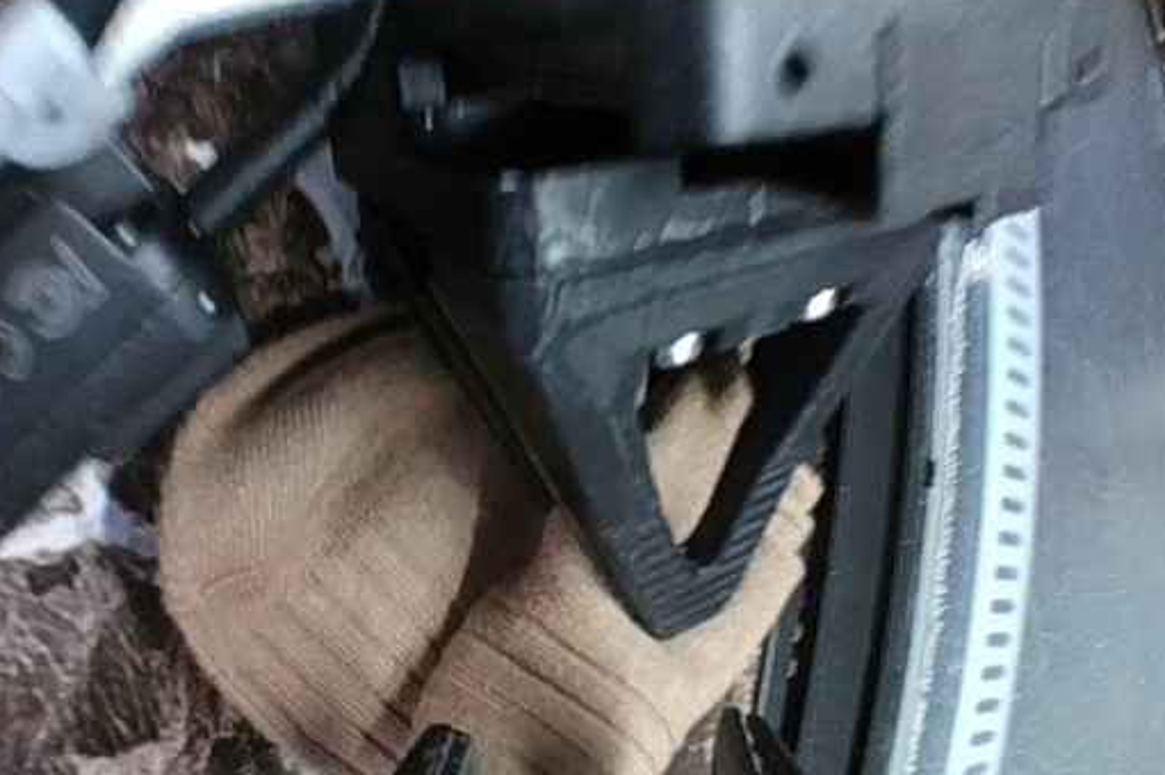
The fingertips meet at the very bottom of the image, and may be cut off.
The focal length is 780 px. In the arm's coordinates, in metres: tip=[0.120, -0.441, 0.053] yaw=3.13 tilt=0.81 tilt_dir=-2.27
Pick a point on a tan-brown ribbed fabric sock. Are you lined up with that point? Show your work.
Tan-brown ribbed fabric sock: pixel (336, 491)
Spot straight below the gripper: (515, 715)
Offset right in the image ≈ -0.023 m
Offset up in the image ≈ 0.036 m
Image right, in the arm's axes = (cos(yaw), sin(yaw)) = (cos(3.13), sin(3.13)) = (-1.000, 0.012)
Image up, in the arm's axes = (-sin(yaw), cos(yaw)) = (-0.012, -1.000)
Move = offset right * image right + offset up * image up = -0.023 * (-1.000, 0.012) + 0.036 * (-0.012, -1.000) = (0.023, -0.036) m
New position = tip + move = (0.120, -0.441) + (0.023, -0.036) = (0.143, -0.477) m
Distance to move = sqrt(0.023^2 + (-0.036)^2) = 0.043 m
Lined up (within 0.02 m)? 0.043 >= 0.02, so no
